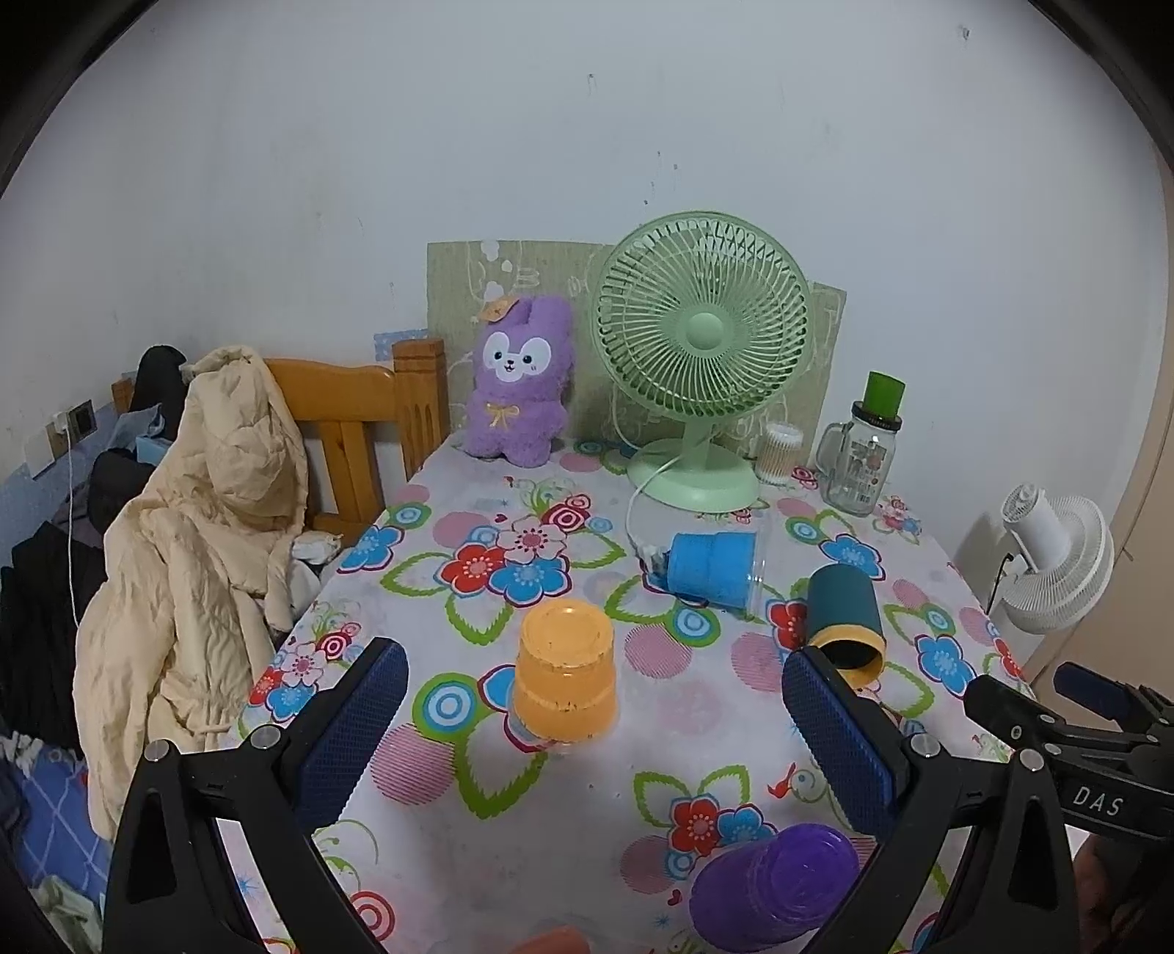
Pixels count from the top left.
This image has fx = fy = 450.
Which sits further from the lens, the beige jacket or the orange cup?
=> beige jacket
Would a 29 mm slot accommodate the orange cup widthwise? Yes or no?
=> No
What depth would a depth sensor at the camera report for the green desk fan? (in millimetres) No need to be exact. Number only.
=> 373
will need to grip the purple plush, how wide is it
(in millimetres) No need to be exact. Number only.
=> 122
